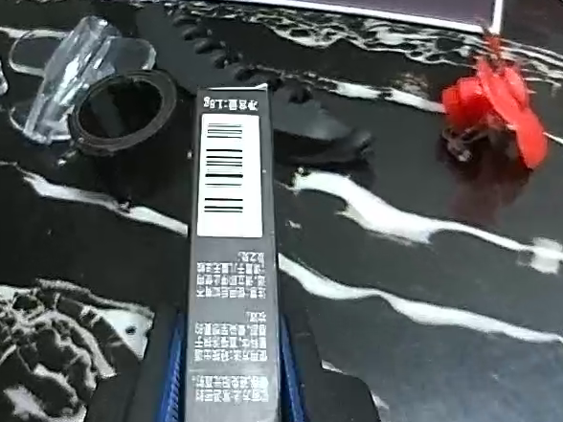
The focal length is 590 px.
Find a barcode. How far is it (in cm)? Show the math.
Pixel: (230, 137)
Opposite edges: (199, 176), (260, 176)
Span in the image = 260 - 199 = 61 px
Real span ~ 1.3 cm
Distance = focal length * real span / span in the image = 590 * 1.3 / 61 = 12.6 cm
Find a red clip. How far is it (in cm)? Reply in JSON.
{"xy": [490, 99], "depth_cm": 17.7}
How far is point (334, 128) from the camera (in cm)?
20.1
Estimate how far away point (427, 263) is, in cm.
17.5
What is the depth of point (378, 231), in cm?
18.6
